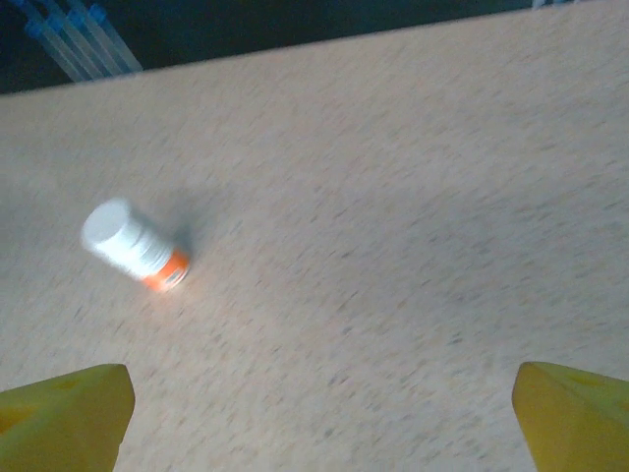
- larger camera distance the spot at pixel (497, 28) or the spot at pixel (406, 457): the spot at pixel (497, 28)
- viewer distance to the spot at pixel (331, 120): 38.7 cm
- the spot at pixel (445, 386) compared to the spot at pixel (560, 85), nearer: the spot at pixel (445, 386)
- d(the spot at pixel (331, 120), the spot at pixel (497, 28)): 19.5 cm
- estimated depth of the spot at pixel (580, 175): 28.5 cm
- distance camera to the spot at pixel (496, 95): 34.5 cm
